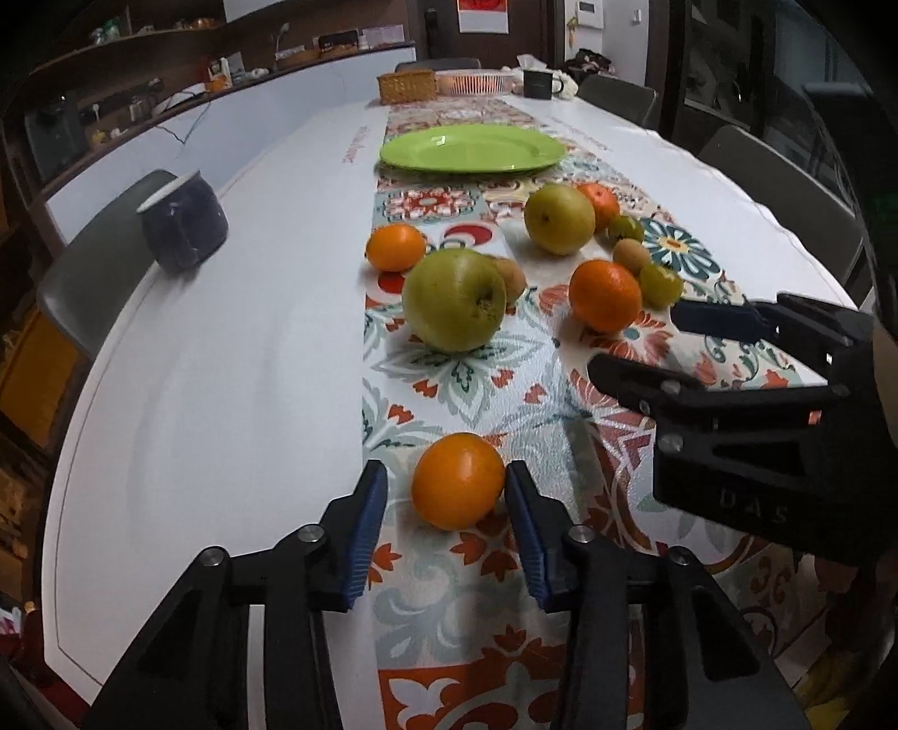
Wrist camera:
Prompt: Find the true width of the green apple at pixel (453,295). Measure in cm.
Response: 4.7 centimetres

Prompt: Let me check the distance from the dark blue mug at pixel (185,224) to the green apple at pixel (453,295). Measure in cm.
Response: 28.3 centimetres

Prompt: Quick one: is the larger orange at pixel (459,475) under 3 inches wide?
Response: Yes

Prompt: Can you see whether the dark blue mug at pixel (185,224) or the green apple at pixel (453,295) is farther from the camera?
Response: The dark blue mug

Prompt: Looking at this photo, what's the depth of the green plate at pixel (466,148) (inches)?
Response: 14.3 inches

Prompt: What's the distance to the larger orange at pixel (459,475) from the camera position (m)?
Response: 0.108 metres

